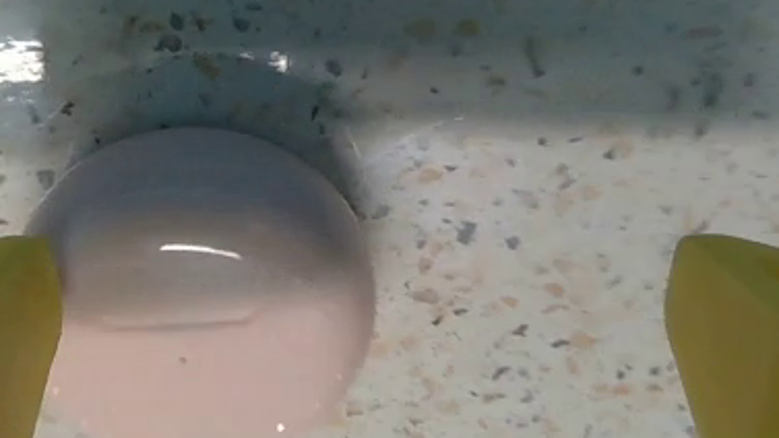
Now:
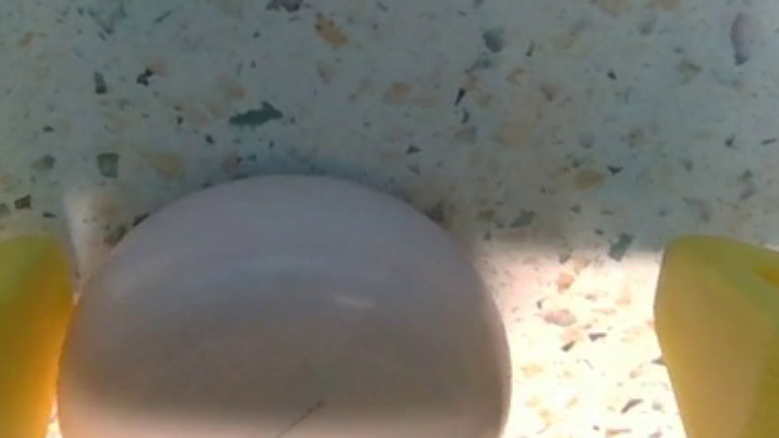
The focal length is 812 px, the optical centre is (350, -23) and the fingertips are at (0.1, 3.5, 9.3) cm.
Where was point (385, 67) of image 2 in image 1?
[252, 92]
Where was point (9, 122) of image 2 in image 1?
out of view
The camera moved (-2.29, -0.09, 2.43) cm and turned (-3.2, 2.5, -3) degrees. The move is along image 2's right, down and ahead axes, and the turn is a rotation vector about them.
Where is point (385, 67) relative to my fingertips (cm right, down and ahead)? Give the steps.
Same point in image 1: (252, 92)
Lens distortion: small
Corrected for the turn = (252, 92) rotated by (3.2, -2.5, 3) degrees = (212, 40)
Disparity in x = 212 − 385 = -173 px
Pixels from centre = 212 − 350 = -138 px
Depth = (focal length × move right − pixels from centre × move ahead) / disparity = (812 × (-2.29) − (-138) × 2.43) / (-173) = (-1859.48 − (-335.34)) / (-173) = -1524.14 / (-173) = 8.8 cm
Right of the camera = (x − centre x) × depth / focal length = (385 − 350) × 8.8 / 812 = 0.4 cm
Down from the camera = (y − centre y) × depth / focal length = (67 − (-23)) × 8.8 / 812 = 1.0 cm
From the fingertips = (right, down, depth) − fingertips = (0.4, 1.0, 8.8) − (0.1, 3.5, 9.3) = (0.3, -2.5, -0.5) cm
Between the fingers? no
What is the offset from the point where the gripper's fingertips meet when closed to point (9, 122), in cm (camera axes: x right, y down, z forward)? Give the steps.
Same point in image 1: out of view, so can't triangulate
Estimated depth ≈ 8.8 cm
Right of the camera = (x − centre x) × depth / focal length = (9 − 350) × 8.8 / 812 = -3.7 cm
Down from the camera = (y − centre y) × depth / focal length = (122 − (-23)) × 8.8 / 812 = 1.6 cm
From the fingertips = (right, down, depth) − fingertips = (-3.7, 1.6, 8.8) − (0.1, 3.5, 9.3) = (-3.8, -1.9, -0.5) cm
Between the fingers? no
